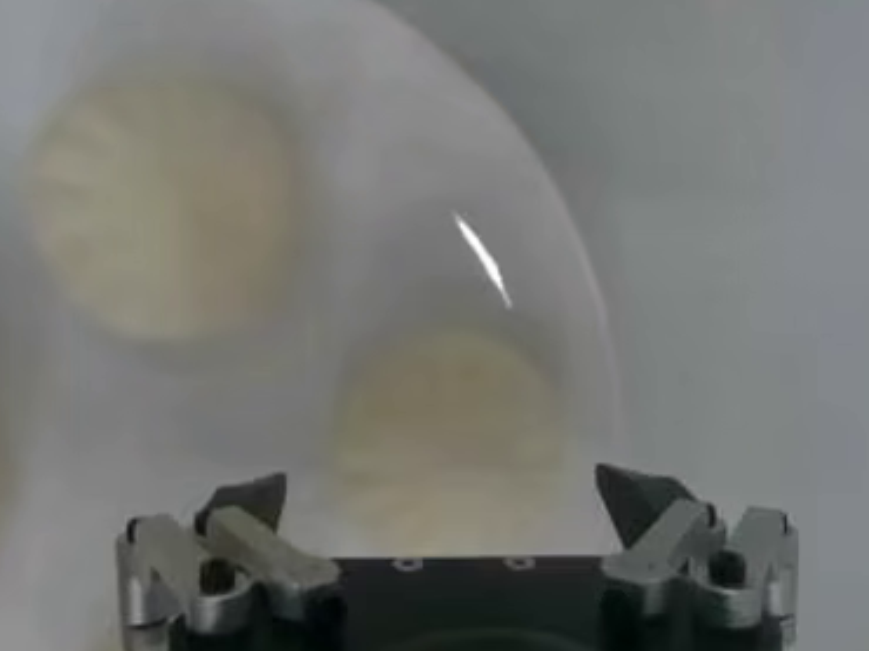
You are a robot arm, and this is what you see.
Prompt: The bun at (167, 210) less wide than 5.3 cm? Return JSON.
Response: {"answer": false}

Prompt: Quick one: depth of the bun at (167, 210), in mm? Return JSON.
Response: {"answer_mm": 242}

